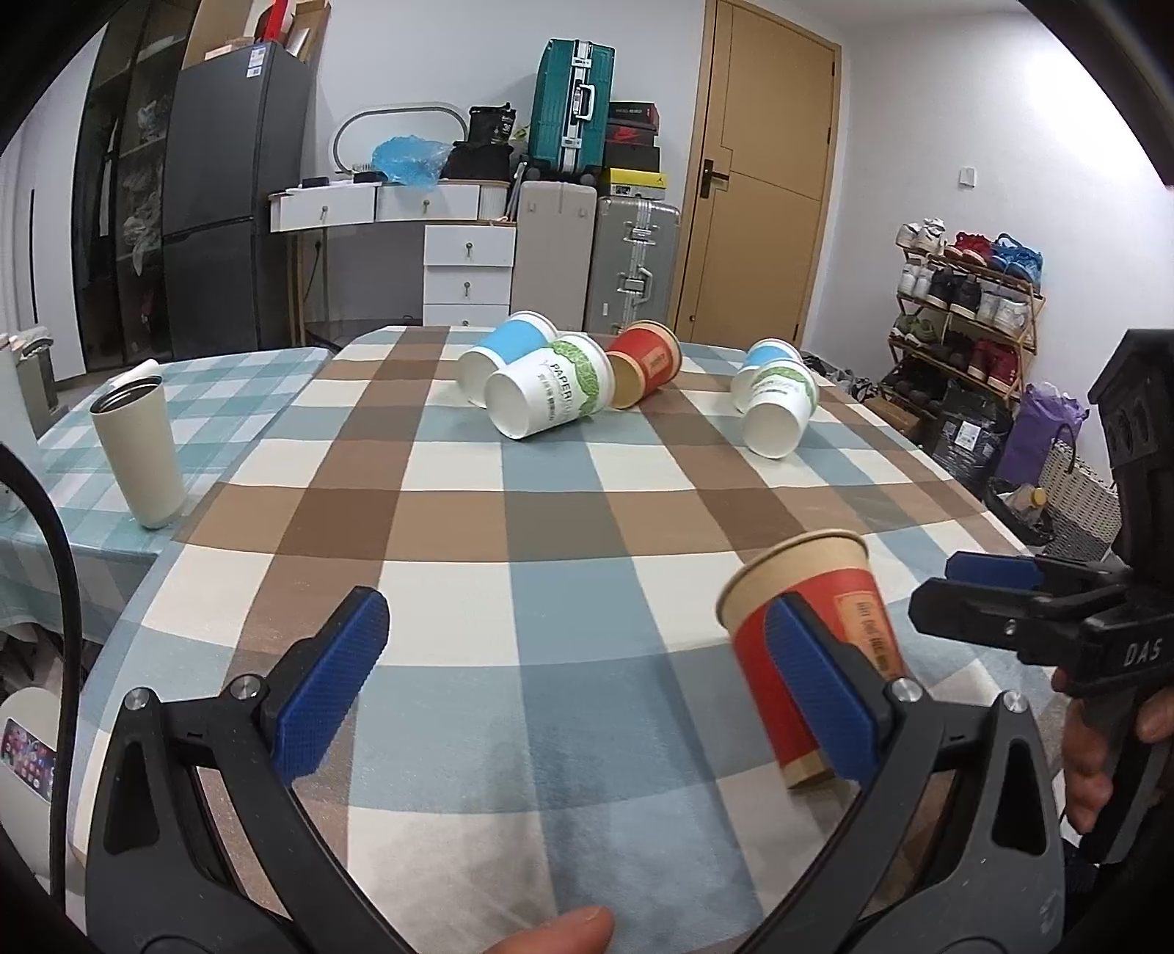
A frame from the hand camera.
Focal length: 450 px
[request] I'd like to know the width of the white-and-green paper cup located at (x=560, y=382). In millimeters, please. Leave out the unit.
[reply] 60
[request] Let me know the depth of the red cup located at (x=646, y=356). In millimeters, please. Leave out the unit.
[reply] 403
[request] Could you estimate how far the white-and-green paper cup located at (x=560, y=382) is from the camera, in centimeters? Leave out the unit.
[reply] 33.0
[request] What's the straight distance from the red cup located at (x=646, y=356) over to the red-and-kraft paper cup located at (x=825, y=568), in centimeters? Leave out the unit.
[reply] 29.5
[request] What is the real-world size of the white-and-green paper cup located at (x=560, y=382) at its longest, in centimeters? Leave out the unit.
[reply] 10.3
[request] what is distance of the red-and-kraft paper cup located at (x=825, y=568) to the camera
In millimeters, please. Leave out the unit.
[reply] 142
